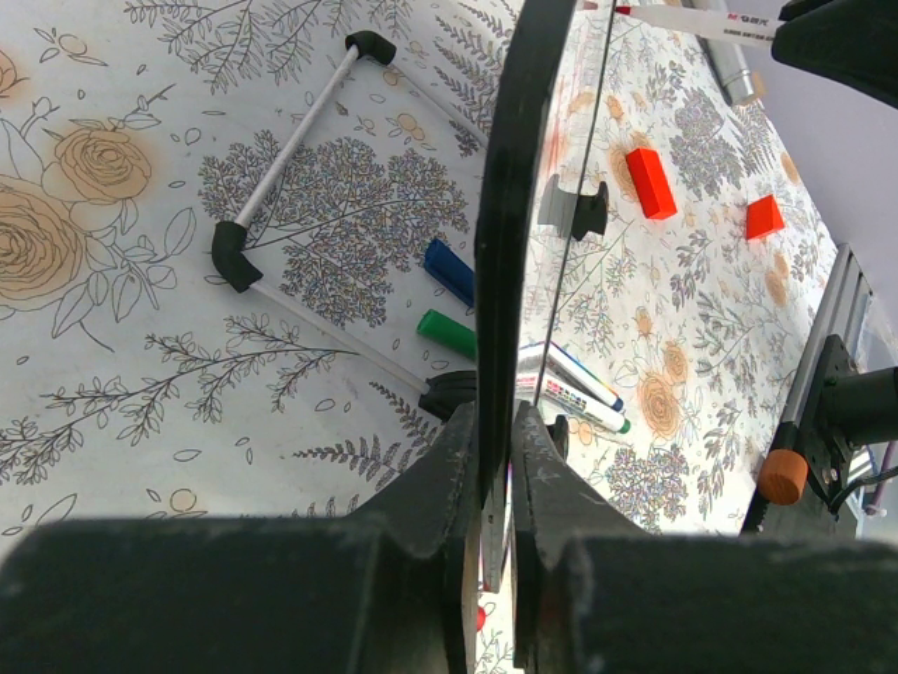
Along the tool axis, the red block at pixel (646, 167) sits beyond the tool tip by 29 centimeters.
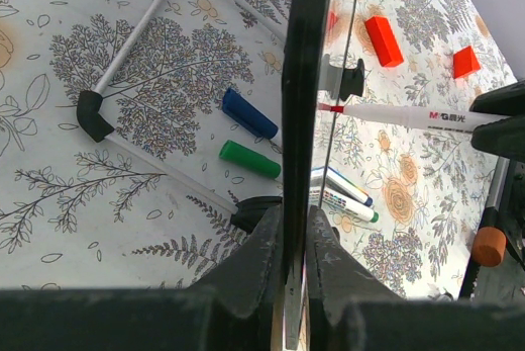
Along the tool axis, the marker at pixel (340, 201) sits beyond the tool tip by 10 centimeters.
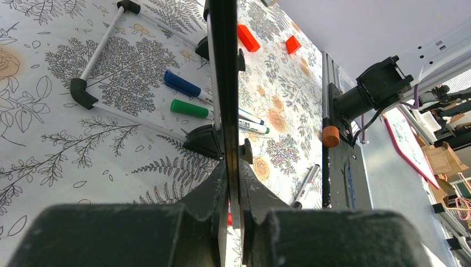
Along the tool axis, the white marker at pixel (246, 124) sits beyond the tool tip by 12 centimeters.
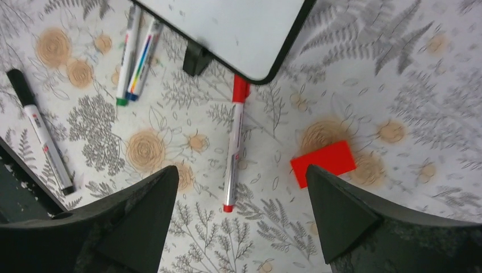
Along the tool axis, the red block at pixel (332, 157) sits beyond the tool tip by 4 centimeters.
